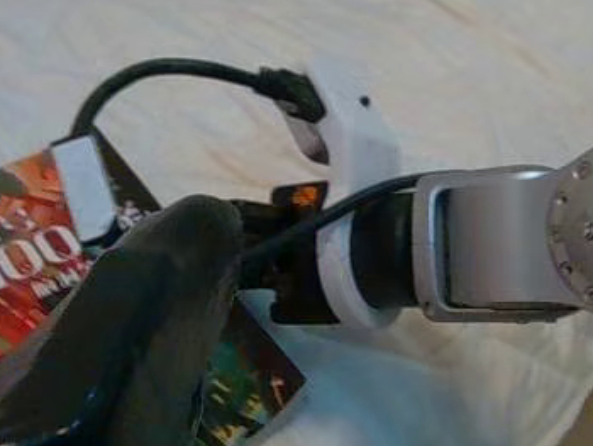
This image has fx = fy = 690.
Input: Looking from the camera, how much further away is point 573,66 than point 590,190?
Output: about 36.3 centimetres
Input: Find the distance between point 305,368 and the camera.
Output: about 34.0 centimetres
Input: which one is more distant point 531,19 or point 16,204
Output: point 531,19
Input: what is distance of point 454,58 to the camera
Output: about 55.6 centimetres
Input: does point 397,338 exceed 80 centimetres in distance from the camera
Return a boolean.
Output: false
Input: how far is point 305,368 from point 16,204 in real life
Output: about 17.2 centimetres
Input: Measure how far point 590,190 and point 454,58 are from each other.
Output: about 36.3 centimetres
